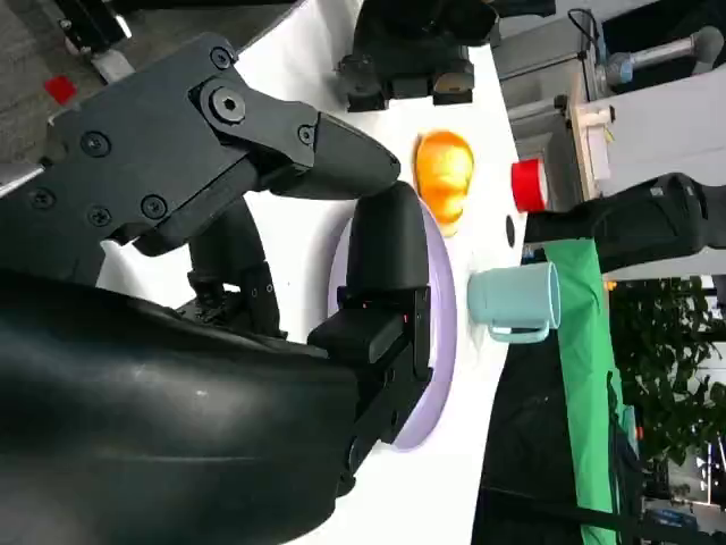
Query: Give me the depth of the spot at pixel 421,493. I need it in feet.
Result: 1.3
Query: Which of these is closer to the viewer: the spot at pixel 644,53 or the spot at pixel 703,341?
Result: spot at pixel 644,53
Query: Can you see whether the spot at pixel 562,142 or the spot at pixel 369,106 is farther from the camera?
Result: spot at pixel 562,142
Query: Estimate how far from the lens the spot at pixel 621,125 is. I need it in feet.
Result: 6.1
Query: What is the depth value of the spot at pixel 581,69? I need it in feet.
Result: 5.9
